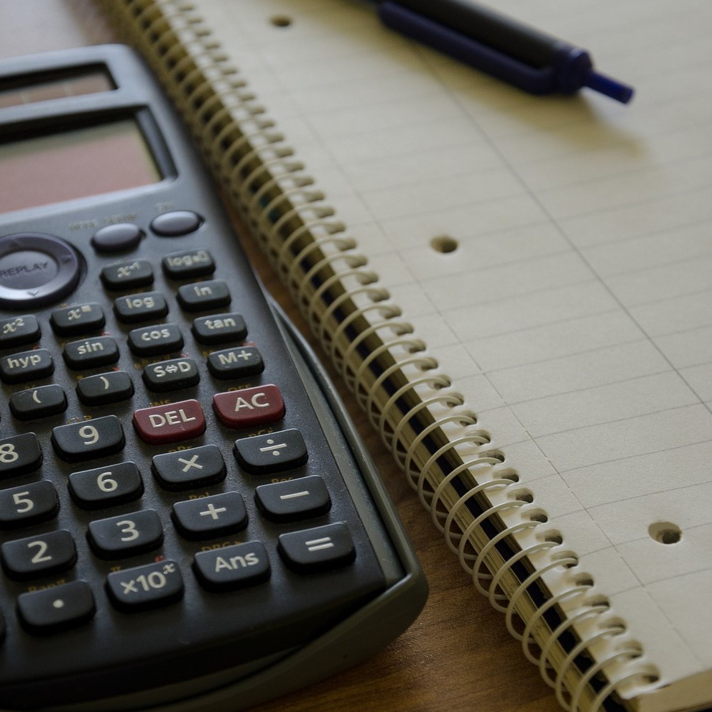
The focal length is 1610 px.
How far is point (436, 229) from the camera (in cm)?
29.3
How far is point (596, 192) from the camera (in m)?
0.302
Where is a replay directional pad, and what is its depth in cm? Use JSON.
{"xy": [24, 271], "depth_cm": 27.4}
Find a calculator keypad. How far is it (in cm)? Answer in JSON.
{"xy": [103, 465], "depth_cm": 24.8}
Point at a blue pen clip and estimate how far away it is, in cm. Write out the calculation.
Location: (504, 65)
Opposite edges: (378, 16), (631, 96)
Size in the image = √((631 − 378)² + (96 − 16)²) = 265 px
True size ≈ 5.4 cm
Distance from the camera = focal length × true size / size in the image = 1610 × 5.4 / 265 = 32.8 cm
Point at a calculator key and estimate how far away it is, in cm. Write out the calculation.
Location: (145, 586)
Opposite edges: (108, 592), (182, 580)
Size in the image = √((182 − 108)² + (592 − 580)²) = 75 px
True size ≈ 1.1 cm
Distance from the camera = focal length × true size / size in the image = 1610 × 1.1 / 75 = 23.6 cm
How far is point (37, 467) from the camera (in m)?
0.247
